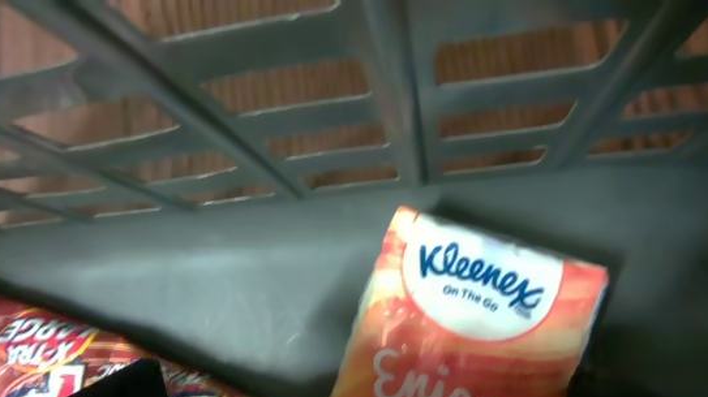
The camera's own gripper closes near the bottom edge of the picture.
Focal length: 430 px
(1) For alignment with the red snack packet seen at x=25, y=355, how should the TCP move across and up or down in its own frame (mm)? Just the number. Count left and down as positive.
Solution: (106, 20)
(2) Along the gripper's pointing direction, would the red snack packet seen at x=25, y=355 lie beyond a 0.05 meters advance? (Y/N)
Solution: N
